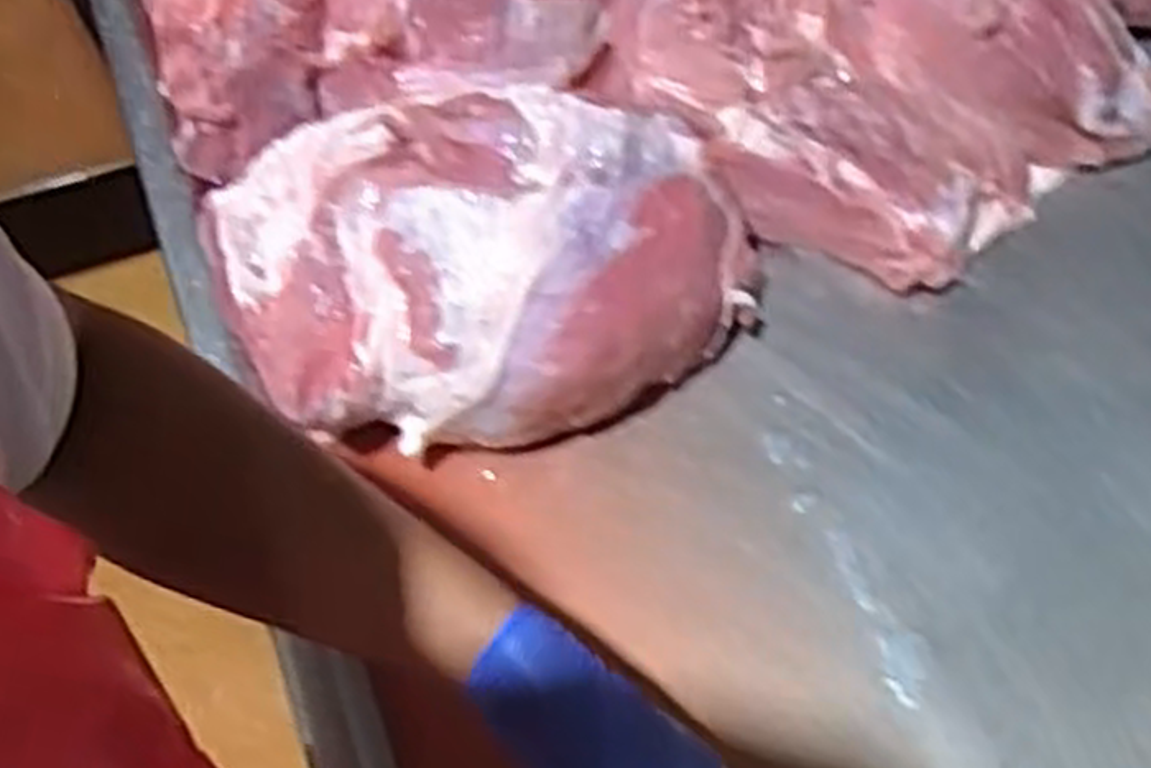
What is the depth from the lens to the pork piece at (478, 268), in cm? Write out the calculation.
Edges: (214, 265), (756, 265)
True size parallel to the image plane ≈ 28.7 cm
Apparent size = 756 - 214 = 542 px
Focal length ≈ 1310 px
Depth = focal length * true size / apparent size = 1310 * 28.7 / 542 = 69.4 cm
